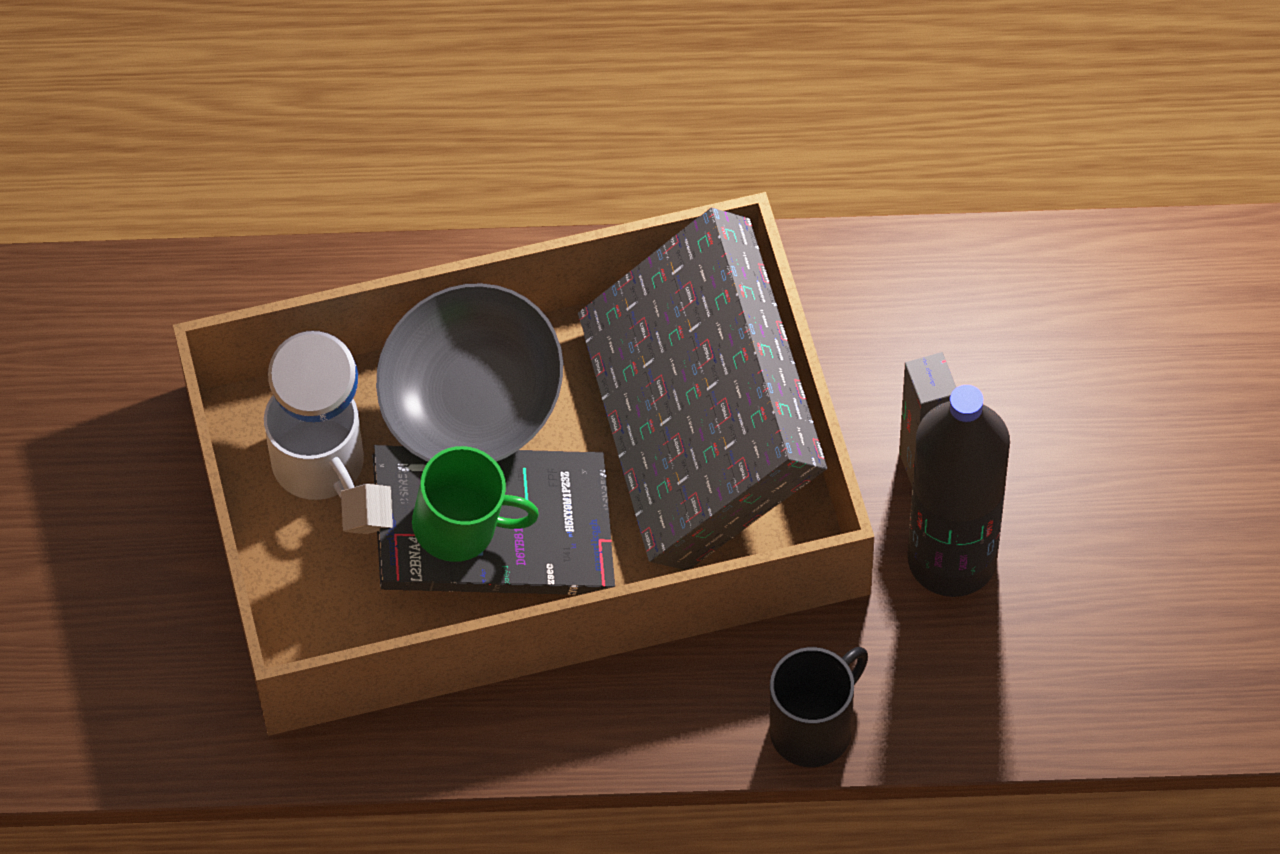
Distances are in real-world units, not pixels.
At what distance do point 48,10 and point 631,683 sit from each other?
65.83 inches

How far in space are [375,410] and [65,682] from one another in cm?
41.6

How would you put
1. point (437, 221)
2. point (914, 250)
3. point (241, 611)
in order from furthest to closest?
point (437, 221), point (914, 250), point (241, 611)

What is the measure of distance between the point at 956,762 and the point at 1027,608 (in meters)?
0.180

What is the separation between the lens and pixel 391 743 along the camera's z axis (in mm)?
4338

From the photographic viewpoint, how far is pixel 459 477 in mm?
4352

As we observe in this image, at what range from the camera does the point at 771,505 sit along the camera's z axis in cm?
434.6

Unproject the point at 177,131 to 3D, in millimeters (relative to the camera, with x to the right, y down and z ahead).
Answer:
(-568, -363, 5567)

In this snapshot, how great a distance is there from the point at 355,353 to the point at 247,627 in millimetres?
391

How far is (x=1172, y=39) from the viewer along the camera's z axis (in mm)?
5607

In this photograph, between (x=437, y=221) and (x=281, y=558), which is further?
(x=437, y=221)

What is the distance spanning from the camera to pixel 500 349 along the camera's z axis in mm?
4446

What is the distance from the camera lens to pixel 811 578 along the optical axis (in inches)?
171.10

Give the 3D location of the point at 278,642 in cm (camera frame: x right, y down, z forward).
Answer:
(-35.0, 20.9, 439.0)

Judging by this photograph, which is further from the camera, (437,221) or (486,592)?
(437,221)

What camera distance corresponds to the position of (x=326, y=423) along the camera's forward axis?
14.777ft

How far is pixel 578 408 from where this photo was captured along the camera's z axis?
4512mm

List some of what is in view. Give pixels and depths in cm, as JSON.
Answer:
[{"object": "block", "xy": [366, 508], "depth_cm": 433.5}, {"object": "bottle", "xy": [958, 495], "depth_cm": 422.5}]
